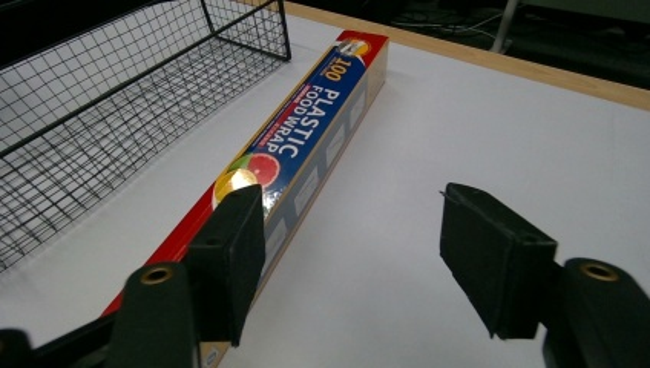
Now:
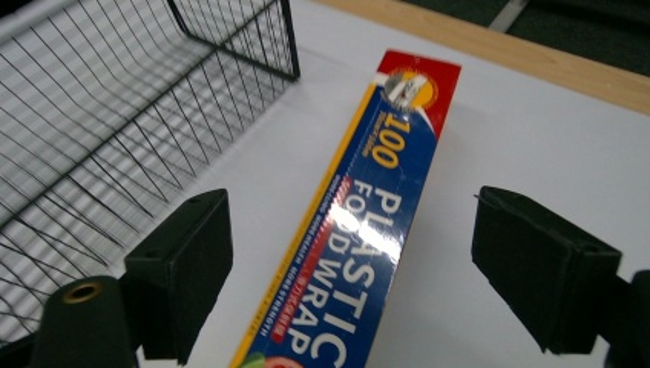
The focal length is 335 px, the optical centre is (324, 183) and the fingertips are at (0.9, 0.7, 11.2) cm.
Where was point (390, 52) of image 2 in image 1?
[345, 31]
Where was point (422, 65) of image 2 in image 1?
[363, 36]
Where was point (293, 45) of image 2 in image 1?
[286, 34]
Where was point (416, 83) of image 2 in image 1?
[358, 44]
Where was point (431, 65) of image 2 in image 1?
[369, 36]
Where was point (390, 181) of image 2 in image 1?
[334, 86]
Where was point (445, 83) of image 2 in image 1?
[376, 44]
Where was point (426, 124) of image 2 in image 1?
[361, 63]
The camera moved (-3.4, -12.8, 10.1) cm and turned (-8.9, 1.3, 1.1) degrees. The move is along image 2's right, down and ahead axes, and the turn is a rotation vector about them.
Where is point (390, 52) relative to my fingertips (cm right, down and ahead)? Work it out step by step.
In image 1: (345, 31)
Lens distortion: small
Without the rotation = (345, 31) rotated by (8.9, -1.3, -1.1) degrees = (335, -37)
Shift in y = -37 − 52 = -89 px
Pixels from centre = -37 − 183 = -220 px
Depth = (focal length × move down − pixels from centre × move ahead) ÷ shift = (335 × (-12.8) − (-220) × 10.1) ÷ (-89) = (-4288 − (-2222)) ÷ (-89) = -2066 ÷ (-89) = 23.2 cm
Right of the camera = (x − centre x) × depth ÷ focal length = (390 − 324) × 23.2 ÷ 335 = 4.6 cm
Down from the camera = (y − centre y) × depth ÷ focal length = (52 − 183) × 23.2 ÷ 335 = -9.1 cm
From the fingertips = (right, down, depth) − fingertips = (4.6, -9.1, 23.2) − (0.9, 0.7, 11.2) = (3.7, -9.8, 12.0) cm
Between the fingers? no
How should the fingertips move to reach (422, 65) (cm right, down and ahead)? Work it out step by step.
In image 1: (363, 36)
Lens distortion: small
Without the rotation = (363, 36) rotated by (8.9, -1.3, -1.1) degrees = (355, -31)
Shift in y = -31 − 65 = -96 px
Pixels from centre = -31 − 183 = -214 px
Depth = (focal length × move down − pixels from centre × move ahead) ÷ shift = (335 × (-12.8) − (-214) × 10.1) ÷ (-96) = (-4288 − (-2161.4)) ÷ (-96) = -2126.6 ÷ (-96) = 22.2 cm
Right of the camera = (x − centre x) × depth ÷ focal length = (422 − 324) × 22.2 ÷ 335 = 6.5 cm
Down from the camera = (y − centre y) × depth ÷ focal length = (65 − 183) × 22.2 ÷ 335 = -7.8 cm
From the fingertips = (right, down, depth) − fingertips = (6.5, -7.8, 22.2) − (0.9, 0.7, 11.2) = (5.6, -8.5, 11.0) cm
Between the fingers? no
